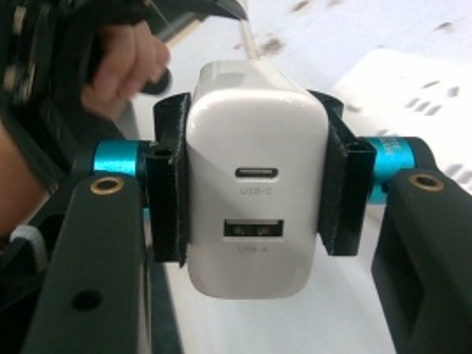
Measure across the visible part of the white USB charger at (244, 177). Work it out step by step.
Actual span ≈ 3.2 cm
Edge pixels: (190, 177), (321, 177)
Span in pixels = 321 - 190 = 131 px
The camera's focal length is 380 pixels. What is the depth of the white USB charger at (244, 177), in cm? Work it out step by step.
Distance = focal length · actual span / span in pixels = 380 · 3.2 / 131 = 9.3 cm
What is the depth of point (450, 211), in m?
0.068
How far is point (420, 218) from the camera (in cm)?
6.7
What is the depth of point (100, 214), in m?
0.067
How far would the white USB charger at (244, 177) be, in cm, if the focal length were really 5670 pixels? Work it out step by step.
Distance = focal length · actual span / span in pixels = 5670 · 3.2 / 131 = 138.5 cm
